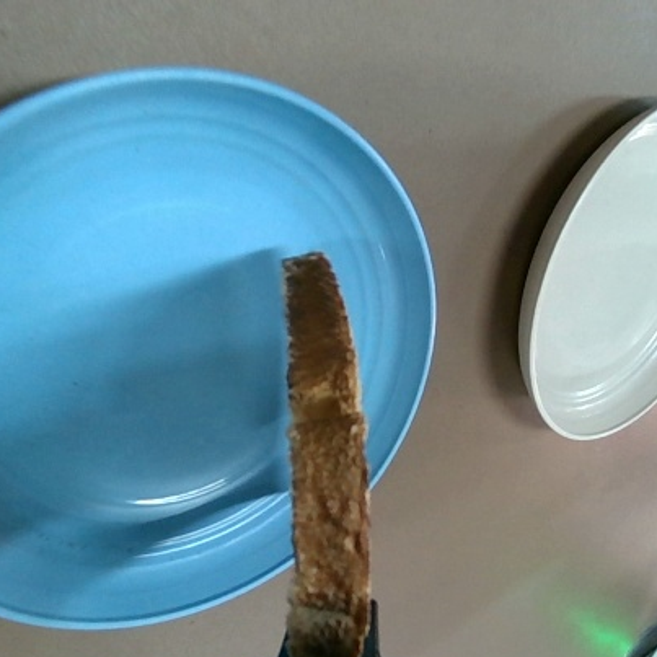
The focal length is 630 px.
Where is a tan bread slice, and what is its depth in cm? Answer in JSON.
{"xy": [330, 599], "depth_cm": 12.4}
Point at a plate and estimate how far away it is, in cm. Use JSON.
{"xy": [69, 403], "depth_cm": 20.5}
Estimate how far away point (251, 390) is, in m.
0.248
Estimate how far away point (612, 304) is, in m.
0.385
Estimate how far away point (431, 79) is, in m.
0.246
